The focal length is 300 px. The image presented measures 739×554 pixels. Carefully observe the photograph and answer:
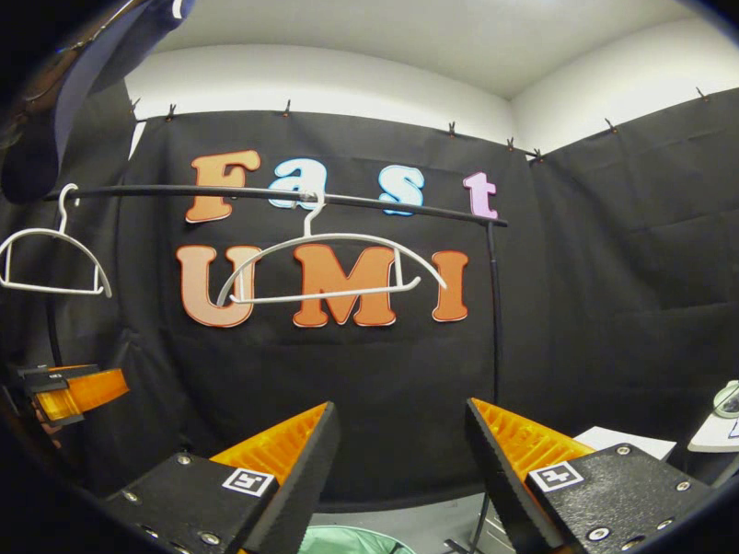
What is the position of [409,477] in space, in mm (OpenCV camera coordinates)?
(156, 1029, 1034)

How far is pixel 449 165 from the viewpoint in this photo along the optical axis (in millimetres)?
1331

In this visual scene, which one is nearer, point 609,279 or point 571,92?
point 609,279

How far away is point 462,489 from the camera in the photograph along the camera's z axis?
1068 mm

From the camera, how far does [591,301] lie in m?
1.116

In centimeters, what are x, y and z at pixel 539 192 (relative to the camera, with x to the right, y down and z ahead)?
(101.1, -57.4, 148.2)

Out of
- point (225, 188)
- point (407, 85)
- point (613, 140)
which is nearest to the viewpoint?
point (225, 188)

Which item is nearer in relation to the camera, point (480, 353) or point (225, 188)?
point (225, 188)

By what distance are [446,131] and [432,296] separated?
1008mm

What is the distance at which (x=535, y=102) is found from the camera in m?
1.984

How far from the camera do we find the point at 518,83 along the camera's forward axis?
2.039 metres

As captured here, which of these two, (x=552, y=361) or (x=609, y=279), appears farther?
(x=552, y=361)

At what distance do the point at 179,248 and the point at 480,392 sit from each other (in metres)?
1.417

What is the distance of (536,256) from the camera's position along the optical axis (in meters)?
1.396

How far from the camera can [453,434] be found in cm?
110.3

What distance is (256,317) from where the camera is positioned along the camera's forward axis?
3.310 ft

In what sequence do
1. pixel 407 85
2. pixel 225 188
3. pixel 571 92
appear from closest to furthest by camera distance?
pixel 225 188 < pixel 571 92 < pixel 407 85

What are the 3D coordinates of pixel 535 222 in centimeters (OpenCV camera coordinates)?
(92.5, -34.9, 143.8)

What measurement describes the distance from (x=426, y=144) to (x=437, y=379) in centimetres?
124.8

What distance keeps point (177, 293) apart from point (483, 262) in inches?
51.65

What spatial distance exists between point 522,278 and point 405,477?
4.053ft

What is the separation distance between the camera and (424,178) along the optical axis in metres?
1.274

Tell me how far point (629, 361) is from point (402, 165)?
1459 millimetres
